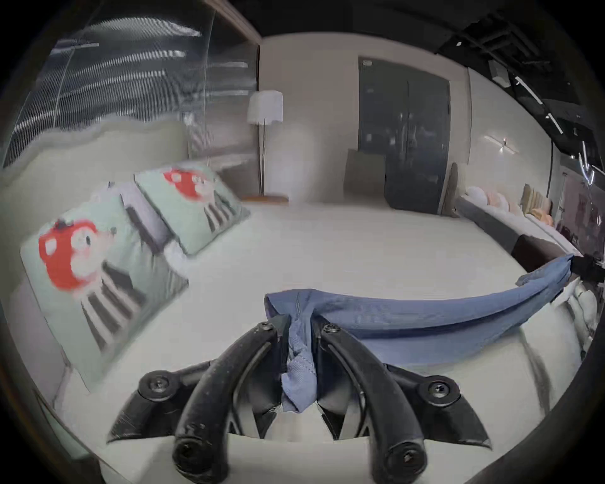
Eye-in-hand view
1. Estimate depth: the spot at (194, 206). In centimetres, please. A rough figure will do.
around 59cm
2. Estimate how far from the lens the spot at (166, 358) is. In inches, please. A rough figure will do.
around 9in
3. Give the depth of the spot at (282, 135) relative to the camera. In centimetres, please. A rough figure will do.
around 214cm
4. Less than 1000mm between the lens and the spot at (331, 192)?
no
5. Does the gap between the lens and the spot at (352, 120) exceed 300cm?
no
